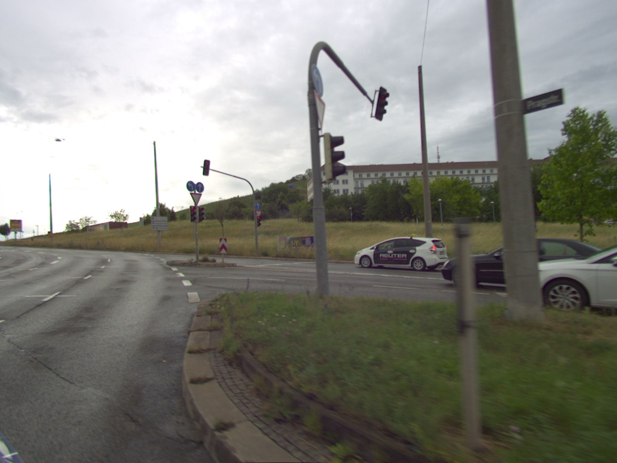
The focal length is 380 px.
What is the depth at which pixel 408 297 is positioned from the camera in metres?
9.93

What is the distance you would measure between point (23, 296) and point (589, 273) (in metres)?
13.8

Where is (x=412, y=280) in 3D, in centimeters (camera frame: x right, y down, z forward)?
(412, 189, 1563)

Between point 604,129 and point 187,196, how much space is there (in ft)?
71.6

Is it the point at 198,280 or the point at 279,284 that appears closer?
the point at 279,284

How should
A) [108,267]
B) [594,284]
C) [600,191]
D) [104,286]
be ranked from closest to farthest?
[594,284], [104,286], [600,191], [108,267]

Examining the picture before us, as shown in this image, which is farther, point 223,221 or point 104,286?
point 223,221

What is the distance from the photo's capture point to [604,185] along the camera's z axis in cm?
2048

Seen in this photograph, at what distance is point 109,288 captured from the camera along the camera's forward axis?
12.5m

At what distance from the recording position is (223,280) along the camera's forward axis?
580 inches

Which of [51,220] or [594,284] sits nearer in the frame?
[594,284]

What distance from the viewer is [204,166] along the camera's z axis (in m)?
25.5

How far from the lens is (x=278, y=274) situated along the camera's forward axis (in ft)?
58.2

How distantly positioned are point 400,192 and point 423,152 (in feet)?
179

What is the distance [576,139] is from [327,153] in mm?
19691

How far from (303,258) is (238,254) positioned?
7239 mm

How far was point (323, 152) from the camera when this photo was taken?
7.08m

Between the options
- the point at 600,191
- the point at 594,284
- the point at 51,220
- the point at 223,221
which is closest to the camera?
the point at 594,284

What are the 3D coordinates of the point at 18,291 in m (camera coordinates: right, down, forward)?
(-9.64, 1.93, 12.22)

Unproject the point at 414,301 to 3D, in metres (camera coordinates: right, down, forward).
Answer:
(2.44, 1.58, 9.09)

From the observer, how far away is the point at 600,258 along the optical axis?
6.87 m

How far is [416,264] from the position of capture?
1831 cm

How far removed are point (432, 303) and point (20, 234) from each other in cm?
8860
